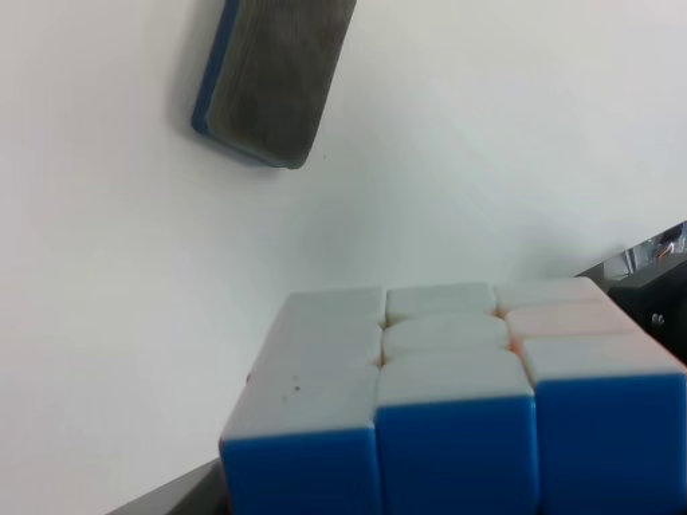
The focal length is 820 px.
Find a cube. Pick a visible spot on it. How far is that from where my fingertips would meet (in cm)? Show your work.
Where the fingertips would meet: pixel (458, 513), depth: about 12.0 cm
Cube: pixel (454, 416), depth: about 10.2 cm
Ahead = object depth - fingertip depth = 10.2 - 12.0 = -1.8 cm
Right of the fingertips: about -0.1 cm
Down from the fingertips: about -1.6 cm
Total distance = sqrt(ahead^2 + right^2 + down^2) = sqrt((-1.8)^2 + (-0.1)^2 + (-1.6)^2) = 2.4 cm
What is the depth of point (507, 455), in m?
0.10
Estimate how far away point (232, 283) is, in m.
0.41
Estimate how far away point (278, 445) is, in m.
0.10
